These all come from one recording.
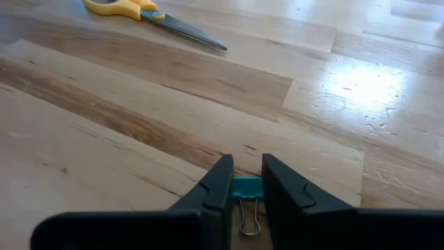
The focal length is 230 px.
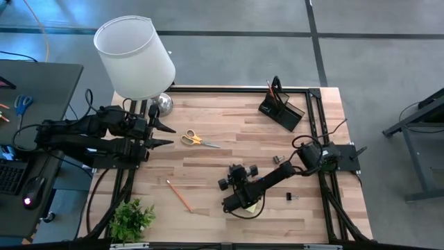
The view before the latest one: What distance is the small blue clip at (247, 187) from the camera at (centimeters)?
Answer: 10.3
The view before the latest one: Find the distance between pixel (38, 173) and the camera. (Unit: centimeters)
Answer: 11.2
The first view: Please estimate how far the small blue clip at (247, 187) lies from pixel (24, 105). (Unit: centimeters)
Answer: 15.1
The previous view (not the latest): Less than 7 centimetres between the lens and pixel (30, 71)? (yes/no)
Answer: no
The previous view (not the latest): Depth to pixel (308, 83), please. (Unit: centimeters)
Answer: 15.2
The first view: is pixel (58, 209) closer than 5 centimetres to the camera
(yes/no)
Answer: no
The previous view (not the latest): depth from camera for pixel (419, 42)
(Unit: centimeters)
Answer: 18.2
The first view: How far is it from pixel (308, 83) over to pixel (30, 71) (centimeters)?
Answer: 20.1
